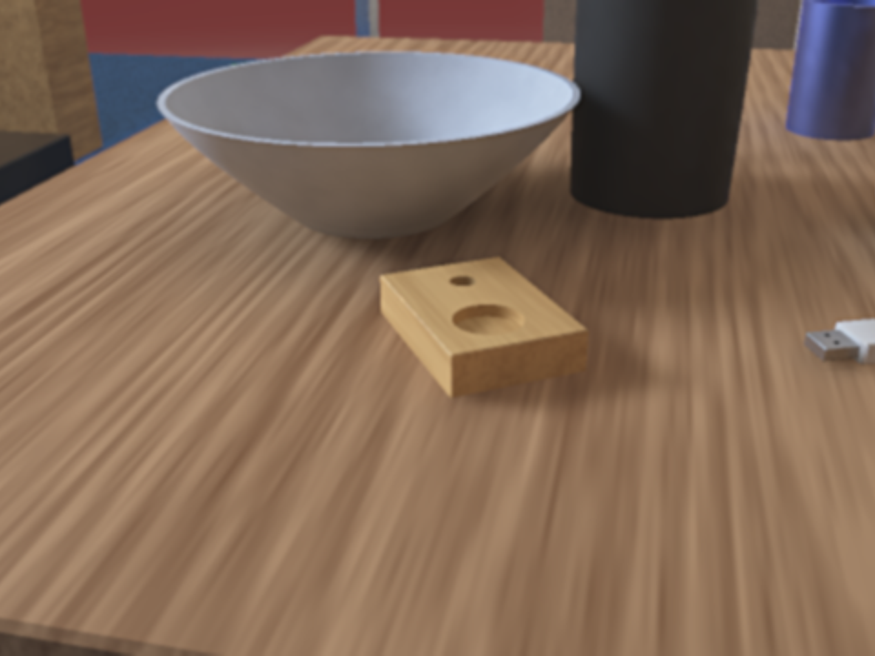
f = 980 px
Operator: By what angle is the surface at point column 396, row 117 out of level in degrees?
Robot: 44
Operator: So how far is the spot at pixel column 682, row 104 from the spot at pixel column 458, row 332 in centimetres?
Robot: 17
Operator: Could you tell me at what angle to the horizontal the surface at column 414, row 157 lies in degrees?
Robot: 55
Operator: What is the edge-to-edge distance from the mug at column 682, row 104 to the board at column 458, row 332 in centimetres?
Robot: 10
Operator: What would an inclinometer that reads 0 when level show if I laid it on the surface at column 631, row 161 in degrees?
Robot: 88
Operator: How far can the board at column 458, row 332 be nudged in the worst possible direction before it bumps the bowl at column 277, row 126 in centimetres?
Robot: 4
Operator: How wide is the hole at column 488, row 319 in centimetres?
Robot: 2
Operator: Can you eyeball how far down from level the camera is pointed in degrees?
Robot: 26
